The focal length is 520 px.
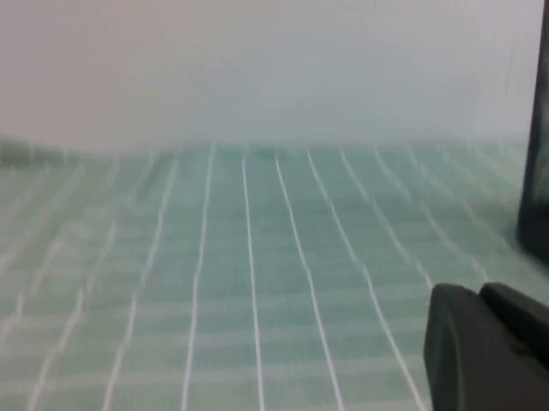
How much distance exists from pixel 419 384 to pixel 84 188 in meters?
0.495

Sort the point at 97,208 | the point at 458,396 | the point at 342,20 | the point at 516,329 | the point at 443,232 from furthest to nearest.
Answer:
the point at 342,20 > the point at 97,208 > the point at 443,232 > the point at 516,329 > the point at 458,396

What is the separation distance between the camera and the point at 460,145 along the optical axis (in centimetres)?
76.1

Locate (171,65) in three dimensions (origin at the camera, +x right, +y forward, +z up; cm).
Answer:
(-14.0, 72.7, 20.6)

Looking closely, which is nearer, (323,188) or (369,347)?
(369,347)

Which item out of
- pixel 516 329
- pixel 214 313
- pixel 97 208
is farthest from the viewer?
pixel 97 208

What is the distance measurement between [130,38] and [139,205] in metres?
0.253

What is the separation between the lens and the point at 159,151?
0.781 m

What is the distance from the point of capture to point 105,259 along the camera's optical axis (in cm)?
49.9

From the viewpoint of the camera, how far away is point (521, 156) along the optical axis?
28.02 inches

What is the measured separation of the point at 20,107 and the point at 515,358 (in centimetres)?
79.5

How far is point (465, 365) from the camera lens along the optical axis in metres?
0.075

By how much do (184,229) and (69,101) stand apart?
0.329 metres

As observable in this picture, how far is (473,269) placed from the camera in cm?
45.2

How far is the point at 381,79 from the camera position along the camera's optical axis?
2.455 feet

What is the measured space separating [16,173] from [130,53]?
0.232 metres

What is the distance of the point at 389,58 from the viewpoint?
735 millimetres

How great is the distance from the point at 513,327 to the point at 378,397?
0.838ft

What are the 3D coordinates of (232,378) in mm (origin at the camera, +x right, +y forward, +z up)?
(-25, 346, -110)

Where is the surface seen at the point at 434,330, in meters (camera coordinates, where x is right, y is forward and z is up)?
(0.033, 0.105, -0.024)

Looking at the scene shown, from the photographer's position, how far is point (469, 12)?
0.712 m

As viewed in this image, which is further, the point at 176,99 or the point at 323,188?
the point at 176,99

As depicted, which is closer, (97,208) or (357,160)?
(97,208)
